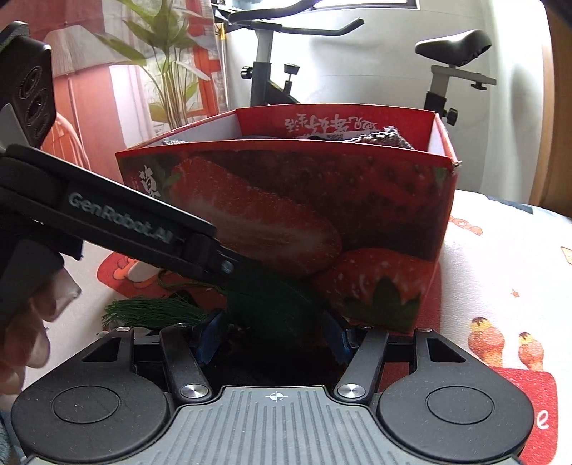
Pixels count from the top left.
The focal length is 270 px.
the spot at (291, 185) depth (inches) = 6.0
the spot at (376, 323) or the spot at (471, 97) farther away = spot at (471, 97)
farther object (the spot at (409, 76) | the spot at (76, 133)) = spot at (409, 76)
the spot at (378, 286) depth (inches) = 6.3
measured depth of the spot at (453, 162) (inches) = 3.9
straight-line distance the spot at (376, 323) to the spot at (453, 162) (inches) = 4.9
